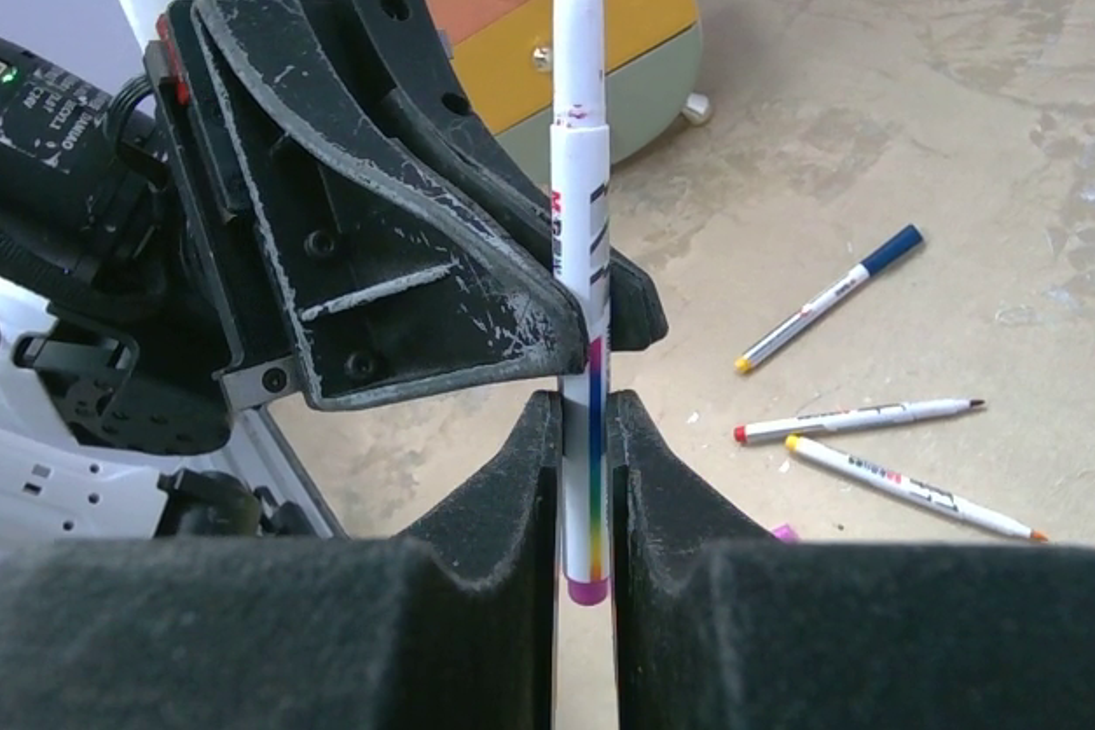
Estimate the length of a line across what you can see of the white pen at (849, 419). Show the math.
Real size ≈ 13.4 cm
Edges: (734, 435), (983, 402)
Size in pixels = √((983 - 734)² + (435 - 402)²) = 251 px
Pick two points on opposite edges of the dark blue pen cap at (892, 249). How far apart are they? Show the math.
Real size ≈ 3.9 cm
Edges: (866, 270), (917, 231)
Size in pixels = √((917 - 866)² + (270 - 231)²) = 64 px
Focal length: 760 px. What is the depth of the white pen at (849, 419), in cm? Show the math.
Distance from the camera = focal length × real size / size in pixels = 760 × 13.4 / 251 = 40.6 cm
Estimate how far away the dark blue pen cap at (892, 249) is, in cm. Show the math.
Distance from the camera = focal length × real size / size in pixels = 760 × 3.9 / 64 = 46.3 cm
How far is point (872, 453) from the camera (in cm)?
40.6
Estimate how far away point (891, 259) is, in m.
0.465
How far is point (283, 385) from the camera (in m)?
0.180
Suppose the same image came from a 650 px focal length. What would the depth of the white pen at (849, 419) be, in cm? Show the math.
Distance from the camera = focal length × real size / size in pixels = 650 × 13.4 / 251 = 34.7 cm
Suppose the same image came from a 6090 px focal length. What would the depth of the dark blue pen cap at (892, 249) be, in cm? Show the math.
Distance from the camera = focal length × real size / size in pixels = 6090 × 3.9 / 64 = 371.1 cm
